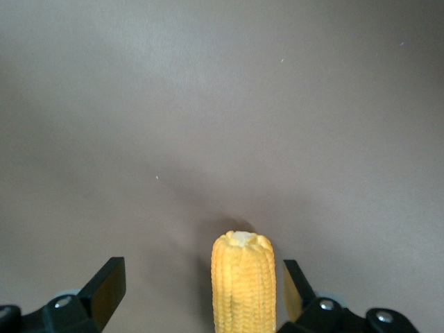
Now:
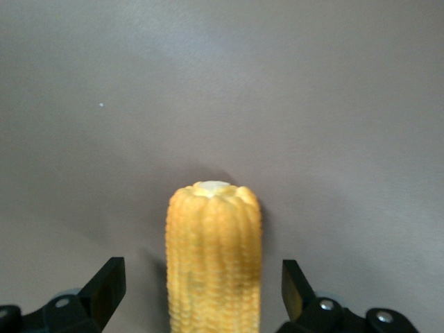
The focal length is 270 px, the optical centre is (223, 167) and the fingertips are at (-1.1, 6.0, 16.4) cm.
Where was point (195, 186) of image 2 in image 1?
[229, 236]
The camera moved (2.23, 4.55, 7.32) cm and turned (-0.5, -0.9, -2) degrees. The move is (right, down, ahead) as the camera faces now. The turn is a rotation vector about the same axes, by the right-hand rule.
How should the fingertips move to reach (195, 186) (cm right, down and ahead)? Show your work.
In image 1: (229, 236)
Lens distortion: small
Without the rotation = (229, 236) rotated by (0.5, 0.9, 2) degrees = (231, 234)
Shift in y = 234 - 186 = 48 px
Pixels from centre = 234 - 167 = 67 px
Depth = (focal length * move down - pixels from centre * move ahead) / shift = (270 * 4.55 - 67 * 7.32) / 48 = (1228.5 - 490.44) / 48 = 738.06 / 48 = 15.4 cm
Right of the camera = (x - centre x) * depth / focal length = (195 - 223) * 15.4 / 270 = -1.6 cm
Down from the camera = (y - centre y) * depth / focal length = (186 - 167) * 15.4 / 270 = 1.1 cm
From the fingertips = (right, down, depth) - fingertips = (-1.6, 1.1, 15.4) - (-1.1, 6.0, 16.4) = (-0.5, -4.9, -1.0) cm
Between the fingers? no
